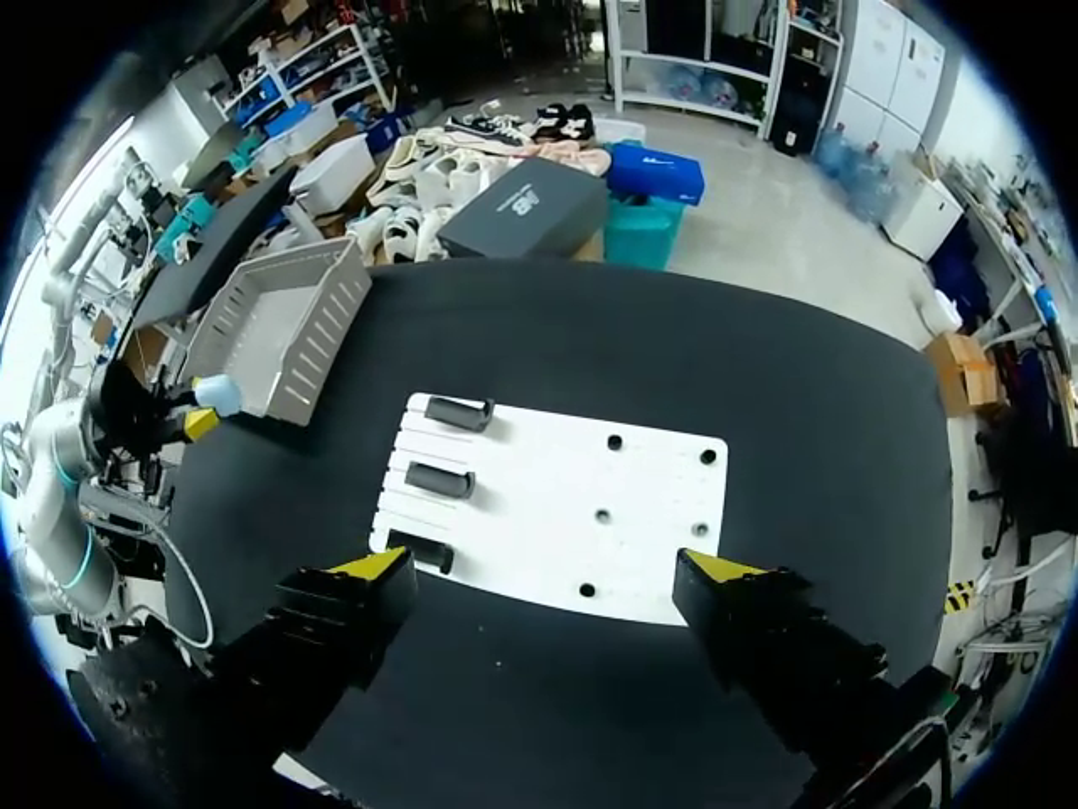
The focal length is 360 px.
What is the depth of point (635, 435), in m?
0.292
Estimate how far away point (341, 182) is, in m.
1.123
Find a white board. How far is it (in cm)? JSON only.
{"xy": [581, 489], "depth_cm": 28.2}
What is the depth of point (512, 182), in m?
0.631
